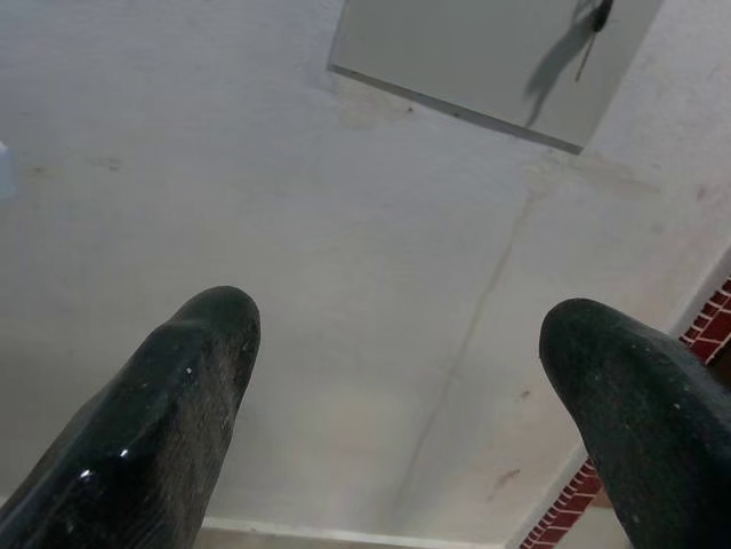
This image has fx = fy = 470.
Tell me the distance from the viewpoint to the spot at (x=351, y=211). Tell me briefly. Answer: The camera sees the spot at (x=351, y=211) at a depth of 53.2 cm.
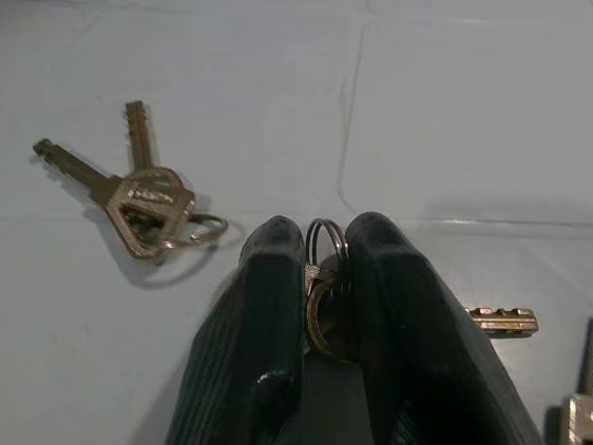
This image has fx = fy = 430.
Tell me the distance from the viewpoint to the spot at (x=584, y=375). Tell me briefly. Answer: The camera sees the spot at (x=584, y=375) at a depth of 9.8 cm.
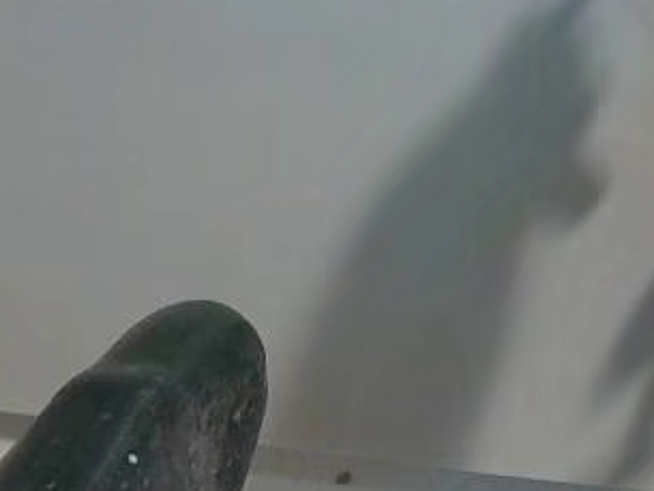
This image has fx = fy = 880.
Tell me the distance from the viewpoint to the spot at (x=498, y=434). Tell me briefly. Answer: The camera sees the spot at (x=498, y=434) at a depth of 22.1 cm.
